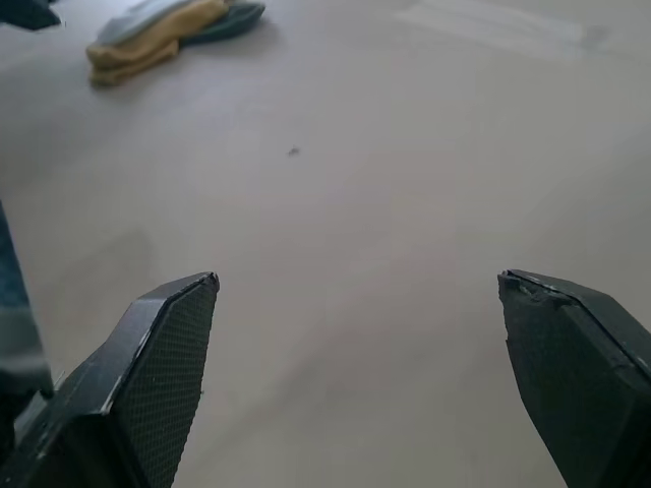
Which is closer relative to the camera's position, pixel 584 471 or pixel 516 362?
pixel 584 471

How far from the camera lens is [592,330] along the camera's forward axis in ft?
0.22

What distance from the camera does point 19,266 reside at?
255mm

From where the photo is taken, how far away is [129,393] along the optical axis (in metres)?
0.06

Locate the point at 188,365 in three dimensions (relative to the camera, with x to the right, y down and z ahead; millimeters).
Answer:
(-26, 24, 79)

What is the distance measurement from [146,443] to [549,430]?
0.239ft

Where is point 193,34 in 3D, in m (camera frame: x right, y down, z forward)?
(-0.124, -0.206, 0.392)

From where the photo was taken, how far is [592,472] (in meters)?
0.07

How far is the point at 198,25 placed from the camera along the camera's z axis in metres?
0.39

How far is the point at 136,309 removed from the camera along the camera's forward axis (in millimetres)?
75

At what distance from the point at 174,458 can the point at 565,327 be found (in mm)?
74

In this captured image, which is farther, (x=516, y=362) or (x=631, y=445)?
(x=516, y=362)

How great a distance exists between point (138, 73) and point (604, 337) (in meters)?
0.45

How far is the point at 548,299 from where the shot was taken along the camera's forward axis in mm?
78

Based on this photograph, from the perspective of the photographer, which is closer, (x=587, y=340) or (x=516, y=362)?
(x=587, y=340)

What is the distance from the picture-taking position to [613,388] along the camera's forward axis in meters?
0.06

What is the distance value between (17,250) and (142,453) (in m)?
0.27

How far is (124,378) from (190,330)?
0.079 feet

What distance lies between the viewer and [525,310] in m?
0.09

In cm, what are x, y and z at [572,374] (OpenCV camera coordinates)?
(4.4, 2.3, 6.9)

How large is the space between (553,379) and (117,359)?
0.08m
